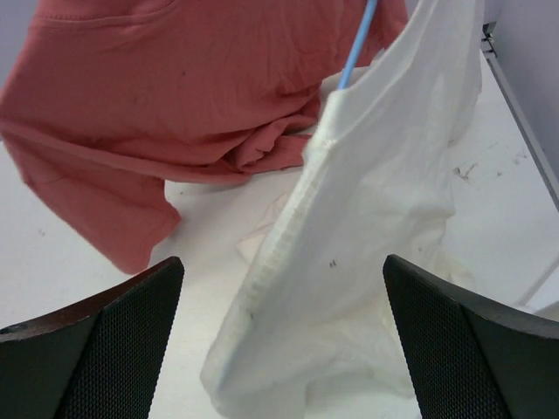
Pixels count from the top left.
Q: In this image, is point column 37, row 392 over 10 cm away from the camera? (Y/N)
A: N
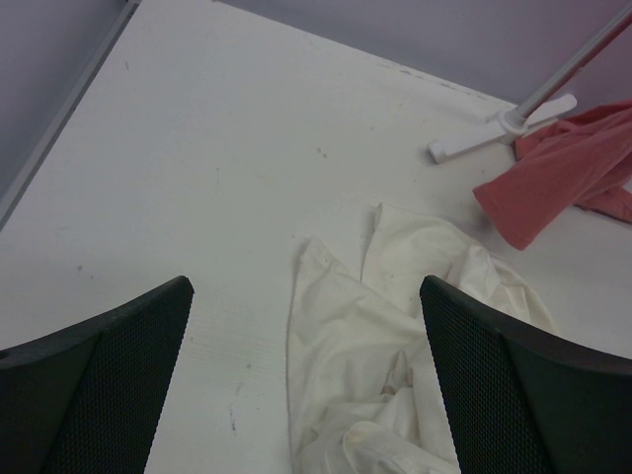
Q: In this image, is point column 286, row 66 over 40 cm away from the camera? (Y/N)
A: Y
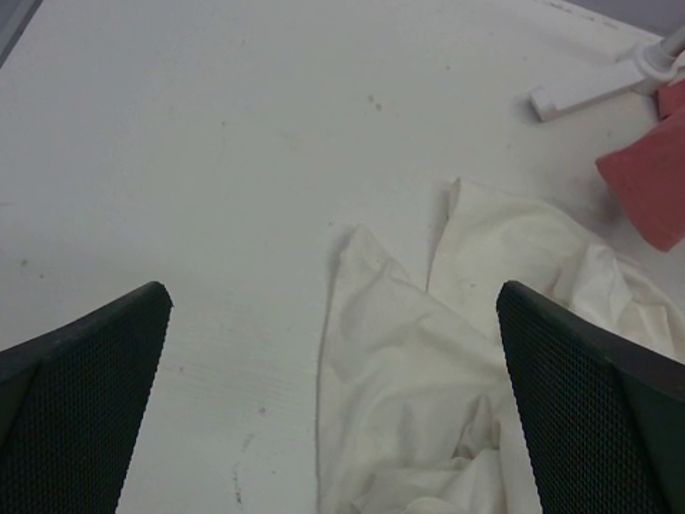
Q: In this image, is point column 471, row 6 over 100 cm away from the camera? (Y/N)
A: N
